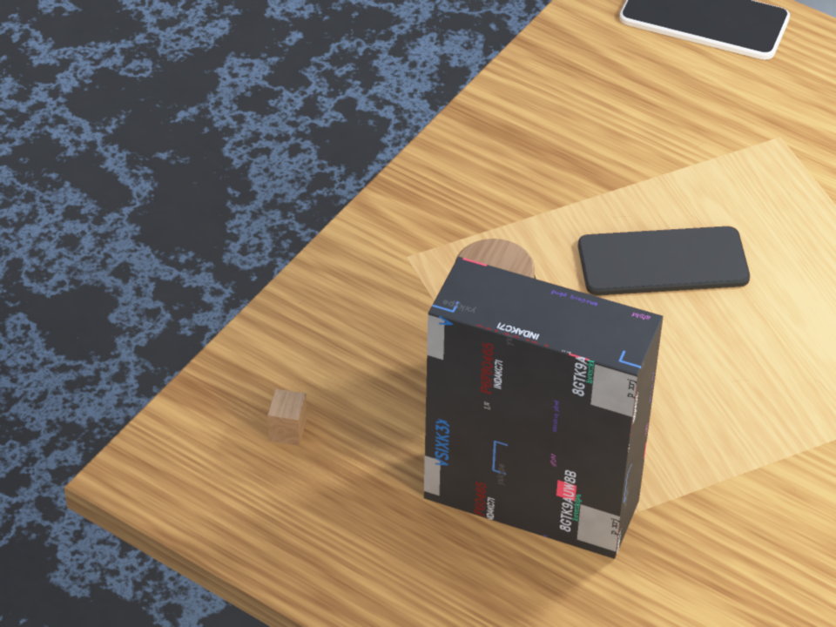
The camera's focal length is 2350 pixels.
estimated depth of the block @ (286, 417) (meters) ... 1.9
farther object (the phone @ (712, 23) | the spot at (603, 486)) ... phone @ (712, 23)
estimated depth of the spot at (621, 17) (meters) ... 2.2
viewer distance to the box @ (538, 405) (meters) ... 1.7
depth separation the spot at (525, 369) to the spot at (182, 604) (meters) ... 0.9
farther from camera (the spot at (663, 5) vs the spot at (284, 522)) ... spot at (663, 5)
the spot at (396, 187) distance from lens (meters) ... 2.1
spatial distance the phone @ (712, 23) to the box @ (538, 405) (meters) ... 0.6
